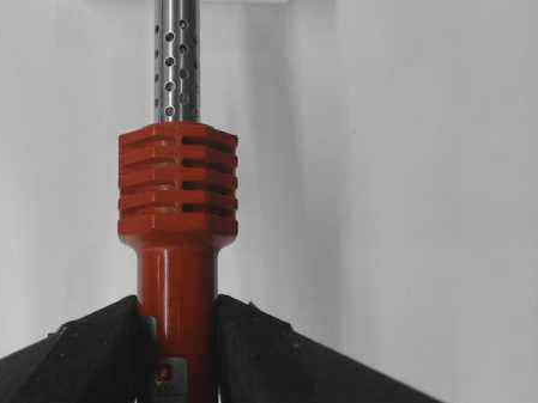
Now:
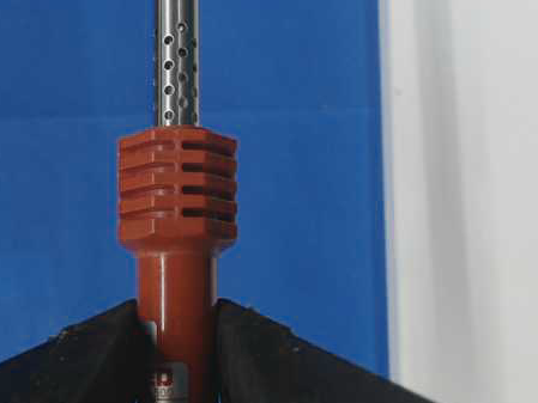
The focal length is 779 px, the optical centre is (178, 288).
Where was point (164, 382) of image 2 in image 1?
moved
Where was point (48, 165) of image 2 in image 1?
out of view
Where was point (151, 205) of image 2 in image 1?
moved
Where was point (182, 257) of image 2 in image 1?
moved
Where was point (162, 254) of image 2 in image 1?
moved
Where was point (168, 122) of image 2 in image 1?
moved
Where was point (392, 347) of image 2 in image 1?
out of view
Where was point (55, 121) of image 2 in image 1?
out of view
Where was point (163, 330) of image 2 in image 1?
moved
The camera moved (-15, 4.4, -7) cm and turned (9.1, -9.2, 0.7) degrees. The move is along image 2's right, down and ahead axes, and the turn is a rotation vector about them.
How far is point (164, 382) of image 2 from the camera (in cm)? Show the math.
Same point in image 1: it moved, so can't triangulate
Depth by eye: about 14.8 cm
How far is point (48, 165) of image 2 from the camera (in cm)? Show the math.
Same point in image 1: out of view, so can't triangulate
Depth by eye: about 29.2 cm
